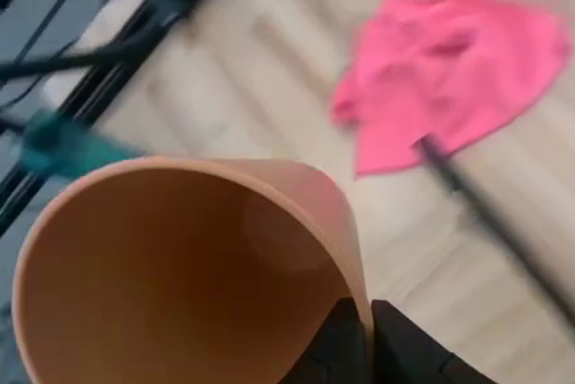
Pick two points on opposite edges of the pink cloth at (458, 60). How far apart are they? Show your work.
Actual size ≈ 25.4 cm
Opposite edges: (332, 107), (560, 23)
Size in the image = √((560 - 332)² + (107 - 23)²) = 243 px
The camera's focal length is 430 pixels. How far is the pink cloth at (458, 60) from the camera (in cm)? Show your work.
Depth = focal length × actual size / size in the image = 430 × 25.4 / 243 = 44.9 cm
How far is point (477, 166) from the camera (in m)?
0.466
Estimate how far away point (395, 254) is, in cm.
44.3
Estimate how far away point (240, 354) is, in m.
0.157
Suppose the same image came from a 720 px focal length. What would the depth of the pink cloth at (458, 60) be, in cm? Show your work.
Depth = focal length × actual size / size in the image = 720 × 25.4 / 243 = 75.3 cm
